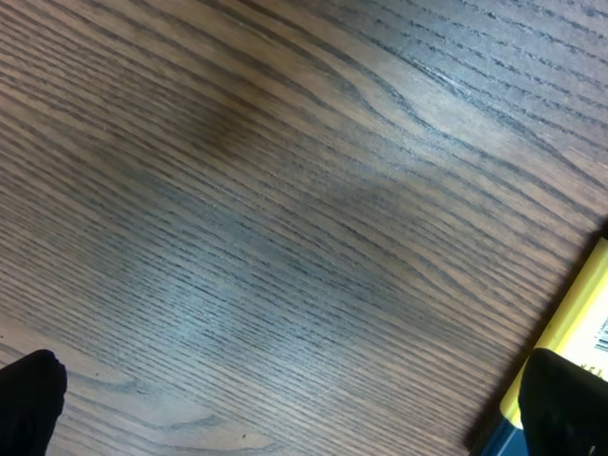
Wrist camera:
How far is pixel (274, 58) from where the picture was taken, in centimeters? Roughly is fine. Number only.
13
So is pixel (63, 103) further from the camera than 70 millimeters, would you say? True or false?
true
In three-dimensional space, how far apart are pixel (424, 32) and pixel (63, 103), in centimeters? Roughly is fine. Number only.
12
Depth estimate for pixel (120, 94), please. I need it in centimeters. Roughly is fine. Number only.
14
